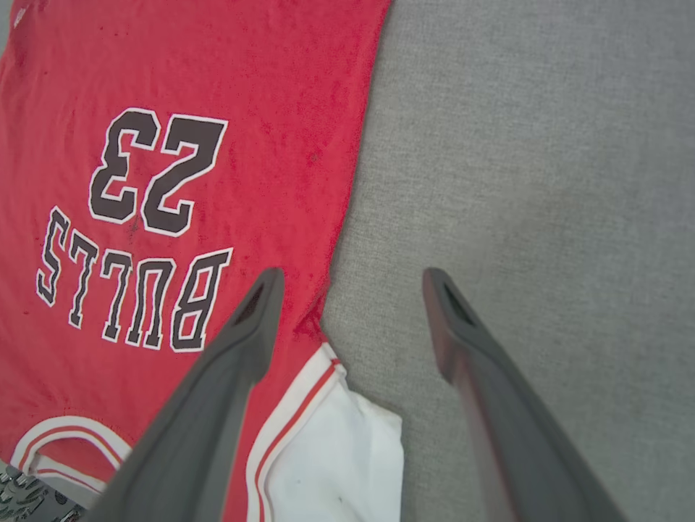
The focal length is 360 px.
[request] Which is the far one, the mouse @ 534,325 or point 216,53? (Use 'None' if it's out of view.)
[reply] None
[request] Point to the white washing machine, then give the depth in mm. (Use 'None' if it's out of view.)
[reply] None
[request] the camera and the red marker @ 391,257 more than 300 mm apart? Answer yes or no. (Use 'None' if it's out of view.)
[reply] None
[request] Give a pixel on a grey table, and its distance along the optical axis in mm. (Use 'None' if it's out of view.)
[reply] 576,180, 185 mm
